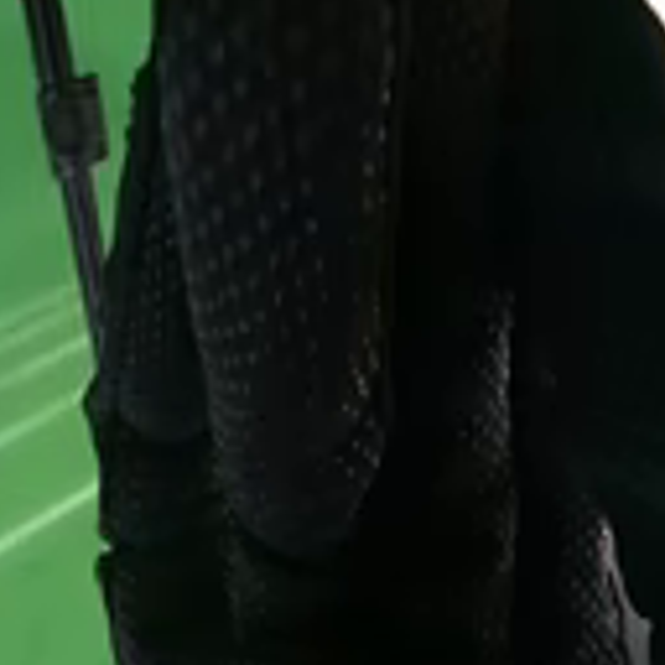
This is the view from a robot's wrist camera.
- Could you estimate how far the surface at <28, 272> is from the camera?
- Approximately 108.6 cm.
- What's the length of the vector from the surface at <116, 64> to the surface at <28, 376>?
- Approximately 36.5 cm.
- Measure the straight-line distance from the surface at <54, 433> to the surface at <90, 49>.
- Approximately 41.4 cm.
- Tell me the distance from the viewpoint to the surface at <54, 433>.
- Approximately 113.9 cm.
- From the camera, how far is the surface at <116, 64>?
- Approximately 110.7 cm.
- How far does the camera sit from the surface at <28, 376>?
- Approximately 110.7 cm.
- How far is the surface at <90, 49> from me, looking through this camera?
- Approximately 108.9 cm.
